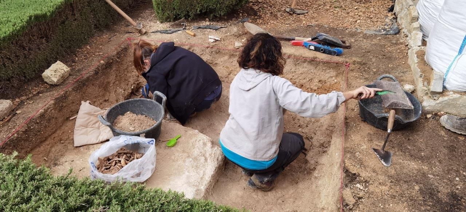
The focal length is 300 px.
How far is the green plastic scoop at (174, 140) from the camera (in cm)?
362.3
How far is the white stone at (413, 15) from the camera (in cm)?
501.2
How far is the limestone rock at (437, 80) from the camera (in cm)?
348.0
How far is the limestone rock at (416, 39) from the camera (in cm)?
459.4
